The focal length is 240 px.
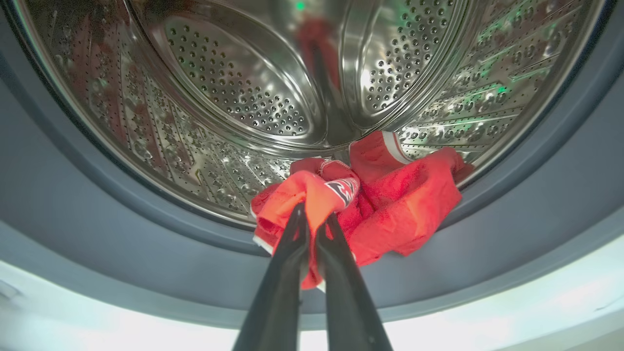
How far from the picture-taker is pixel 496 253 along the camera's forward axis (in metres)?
0.138

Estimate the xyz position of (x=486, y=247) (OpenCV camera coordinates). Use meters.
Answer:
(0.107, 0.036, 0.143)

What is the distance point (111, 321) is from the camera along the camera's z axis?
0.165m

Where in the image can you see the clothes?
[390,204]

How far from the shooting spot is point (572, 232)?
0.363 feet

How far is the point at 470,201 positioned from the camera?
0.161m

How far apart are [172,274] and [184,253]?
20 millimetres

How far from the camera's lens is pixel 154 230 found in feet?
0.586

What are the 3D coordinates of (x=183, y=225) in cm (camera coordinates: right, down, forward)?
(-10.9, 3.1, 19.7)

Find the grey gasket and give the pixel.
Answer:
(98, 234)

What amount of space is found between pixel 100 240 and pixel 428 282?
0.216 metres

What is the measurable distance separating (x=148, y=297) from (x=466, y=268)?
0.671 feet

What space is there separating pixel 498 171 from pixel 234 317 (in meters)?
0.202

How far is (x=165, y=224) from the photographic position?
188 mm

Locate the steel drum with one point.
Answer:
(234, 83)

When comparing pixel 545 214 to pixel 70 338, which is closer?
pixel 545 214

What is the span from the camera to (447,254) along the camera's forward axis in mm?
159

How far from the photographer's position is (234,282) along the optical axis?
181 millimetres

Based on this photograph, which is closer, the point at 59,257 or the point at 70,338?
the point at 59,257

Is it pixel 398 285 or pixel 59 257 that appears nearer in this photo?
pixel 59 257
